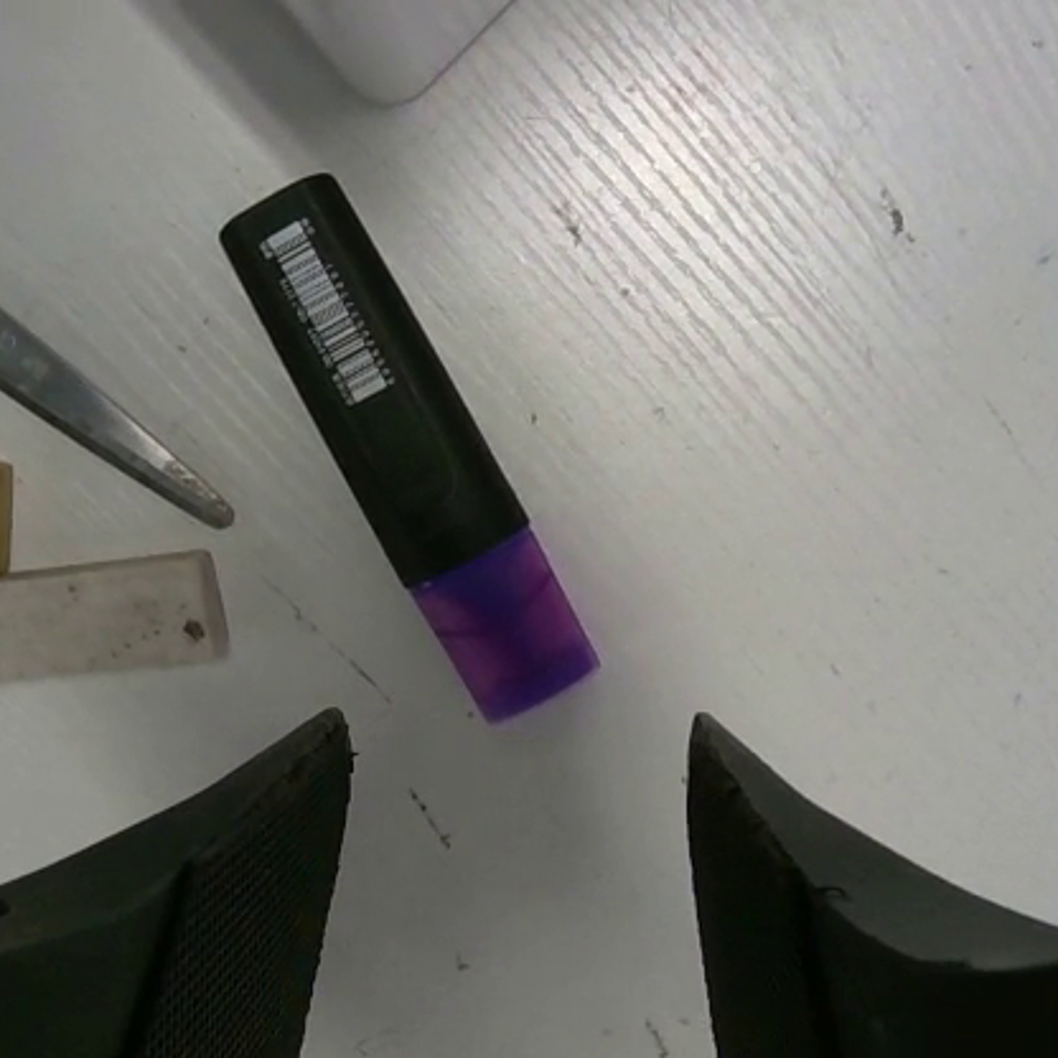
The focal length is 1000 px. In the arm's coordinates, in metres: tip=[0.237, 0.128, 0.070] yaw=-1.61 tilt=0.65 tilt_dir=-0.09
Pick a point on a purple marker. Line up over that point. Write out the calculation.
Purple marker: at (441, 507)
Spot straight below the gripper: (516, 656)
Offset right in the picture ≈ -0.014 m
Offset up in the picture ≈ 0.028 m
Picture right, in the arm's axes = (cos(yaw), sin(yaw)) = (cos(-1.61), sin(-1.61)) = (-0.039, -0.999)
Picture up, in the arm's axes = (-sin(yaw), cos(yaw)) = (0.999, -0.039)
Move = offset right * picture right + offset up * picture up = -0.014 * (-0.039, -0.999) + 0.028 * (0.999, -0.039) = (0.029, 0.013) m
Goal = tip + move = (0.237, 0.128) + (0.029, 0.013) = (0.266, 0.141) m
Length of the move = sqrt(0.029^2 + 0.013^2) = 0.032 m
Lined up before the move (within 0.02 m)? 0.032 >= 0.02, so no
